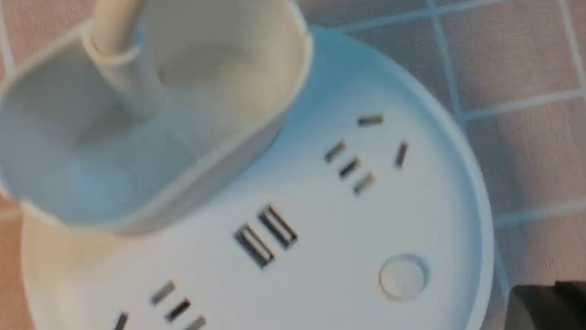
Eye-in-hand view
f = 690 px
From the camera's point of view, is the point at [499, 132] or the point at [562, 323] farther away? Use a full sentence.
Of the two, the point at [562, 323] and the point at [499, 132], the farther is the point at [499, 132].
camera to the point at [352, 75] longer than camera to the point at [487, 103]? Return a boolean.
False
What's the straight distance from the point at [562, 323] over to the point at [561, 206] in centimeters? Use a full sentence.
The direct distance between the point at [562, 323] and the point at [561, 206] works out to 13.5 centimetres.
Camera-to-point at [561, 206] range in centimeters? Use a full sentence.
The camera sees the point at [561, 206] at a depth of 22.4 centimetres.
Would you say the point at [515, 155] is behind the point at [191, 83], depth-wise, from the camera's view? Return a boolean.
True
